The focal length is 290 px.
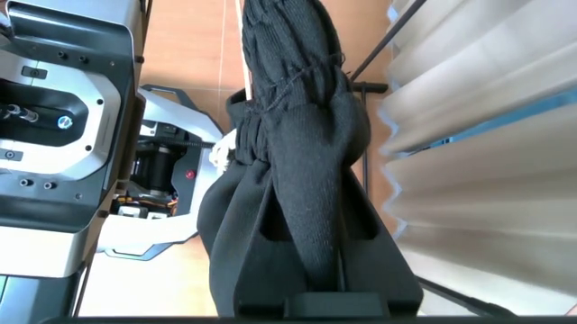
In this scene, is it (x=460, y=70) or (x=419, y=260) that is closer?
(x=460, y=70)

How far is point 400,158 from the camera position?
1.29 metres

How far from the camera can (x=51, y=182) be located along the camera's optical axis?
1.205 feet

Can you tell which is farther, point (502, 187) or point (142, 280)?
point (142, 280)

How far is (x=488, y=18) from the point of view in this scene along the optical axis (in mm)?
767

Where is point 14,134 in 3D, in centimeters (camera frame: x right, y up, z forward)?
(-33.8, 3.5, 36.0)

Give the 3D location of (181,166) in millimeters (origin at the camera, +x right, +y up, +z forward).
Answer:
(-373, -13, 1051)

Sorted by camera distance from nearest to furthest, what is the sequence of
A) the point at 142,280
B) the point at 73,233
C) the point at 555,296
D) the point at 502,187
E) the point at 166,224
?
the point at 73,233 → the point at 555,296 → the point at 502,187 → the point at 166,224 → the point at 142,280

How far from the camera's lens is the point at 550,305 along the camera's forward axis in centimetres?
60.9

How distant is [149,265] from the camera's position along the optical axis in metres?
1.22

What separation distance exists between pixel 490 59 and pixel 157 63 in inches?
48.21

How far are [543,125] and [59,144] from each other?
899 mm

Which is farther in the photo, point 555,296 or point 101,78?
point 555,296

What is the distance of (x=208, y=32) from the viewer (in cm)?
131.1

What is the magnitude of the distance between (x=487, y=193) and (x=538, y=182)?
16.2 centimetres

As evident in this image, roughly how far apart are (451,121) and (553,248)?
1.499 ft

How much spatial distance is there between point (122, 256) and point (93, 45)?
2.645 ft

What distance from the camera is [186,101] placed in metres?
1.09

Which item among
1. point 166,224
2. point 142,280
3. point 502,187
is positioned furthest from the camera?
point 142,280

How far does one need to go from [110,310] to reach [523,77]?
158.9 cm

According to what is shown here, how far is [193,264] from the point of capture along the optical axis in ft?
4.06

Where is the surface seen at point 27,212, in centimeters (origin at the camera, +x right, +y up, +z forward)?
(-31.4, -6.2, 35.0)

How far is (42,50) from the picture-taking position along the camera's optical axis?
0.37 m
